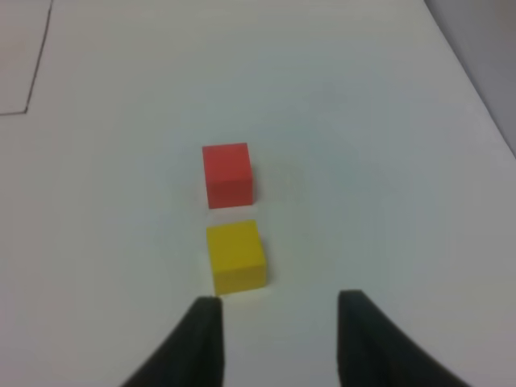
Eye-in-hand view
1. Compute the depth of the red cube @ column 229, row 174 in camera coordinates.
41.6 cm
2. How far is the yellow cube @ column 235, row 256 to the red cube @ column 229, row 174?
8.0 cm
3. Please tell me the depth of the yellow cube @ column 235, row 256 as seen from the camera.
36.9 cm
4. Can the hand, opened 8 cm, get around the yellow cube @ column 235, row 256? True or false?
true
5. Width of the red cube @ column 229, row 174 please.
4.0 cm
